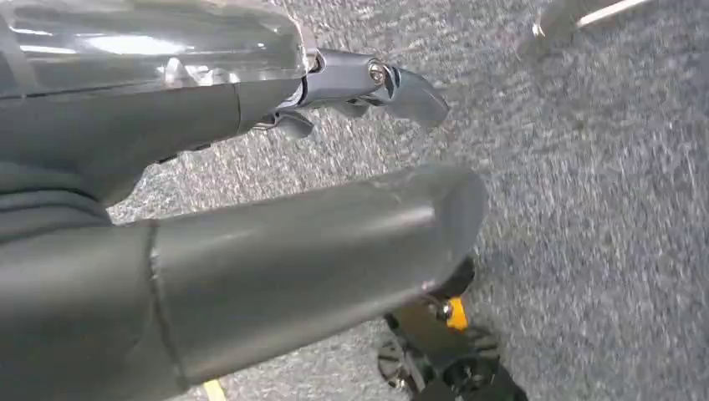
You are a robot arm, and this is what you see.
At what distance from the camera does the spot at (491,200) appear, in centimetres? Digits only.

22.3

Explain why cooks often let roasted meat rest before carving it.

Resting helps the meat hold on to its juices when it is cut.

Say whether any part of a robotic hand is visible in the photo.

Yes, parts of a robotic hand are visible.

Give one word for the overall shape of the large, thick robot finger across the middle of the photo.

Cylindrical

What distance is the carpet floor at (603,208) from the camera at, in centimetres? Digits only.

20.9

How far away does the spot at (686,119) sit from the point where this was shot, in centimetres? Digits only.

19.1

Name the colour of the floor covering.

Mottled grey

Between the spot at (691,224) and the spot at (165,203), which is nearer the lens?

spot at (691,224)

